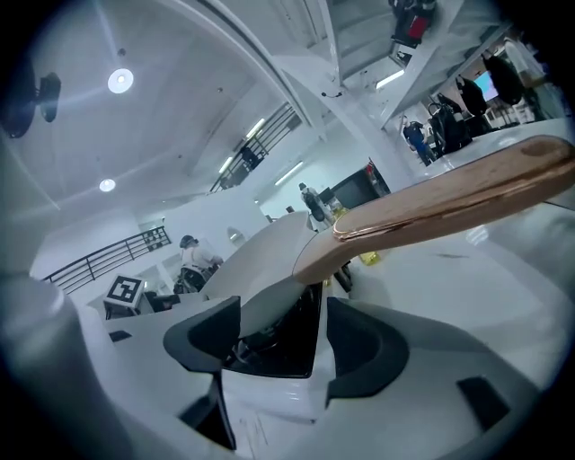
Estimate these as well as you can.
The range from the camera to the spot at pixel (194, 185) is 5.97 m.
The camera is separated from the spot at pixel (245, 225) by 2.67 m.
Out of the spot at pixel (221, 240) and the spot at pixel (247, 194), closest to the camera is the spot at pixel (247, 194).
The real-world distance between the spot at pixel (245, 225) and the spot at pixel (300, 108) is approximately 2.68 m.
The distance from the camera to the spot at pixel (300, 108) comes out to 2.22 m.
